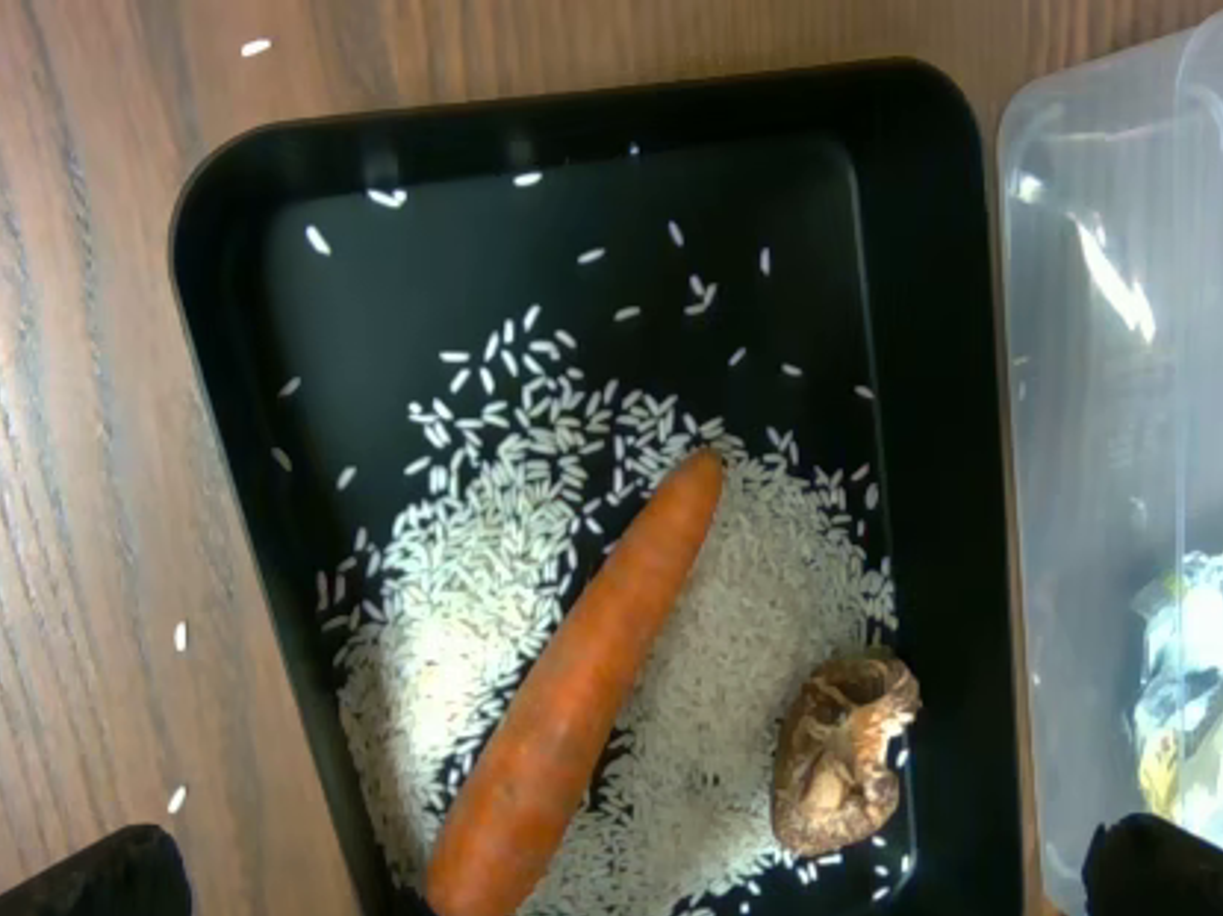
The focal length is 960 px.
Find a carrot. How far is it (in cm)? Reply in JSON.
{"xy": [520, 799], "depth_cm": 23.4}
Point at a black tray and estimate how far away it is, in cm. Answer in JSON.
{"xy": [814, 163], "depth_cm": 25.8}
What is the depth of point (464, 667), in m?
0.246
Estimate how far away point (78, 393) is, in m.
0.202
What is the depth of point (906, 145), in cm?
24.7
